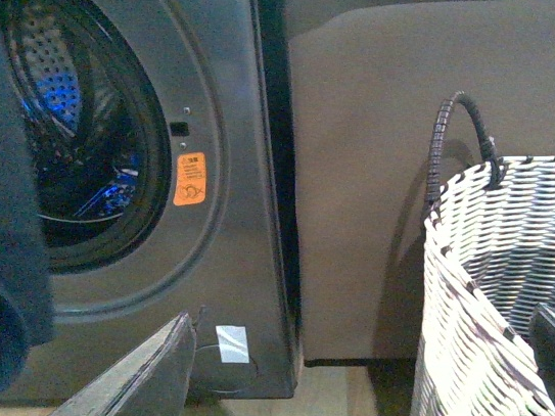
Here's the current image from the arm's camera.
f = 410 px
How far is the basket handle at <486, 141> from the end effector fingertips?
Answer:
~36.2 cm
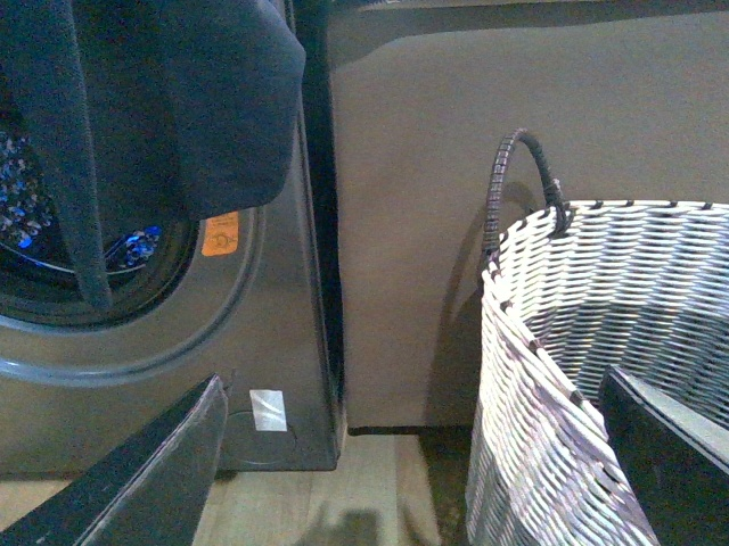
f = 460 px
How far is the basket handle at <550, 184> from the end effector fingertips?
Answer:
~36.1 cm
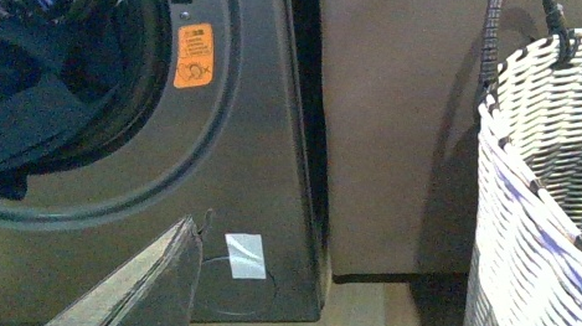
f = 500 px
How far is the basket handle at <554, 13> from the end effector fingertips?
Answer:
~36.1 cm
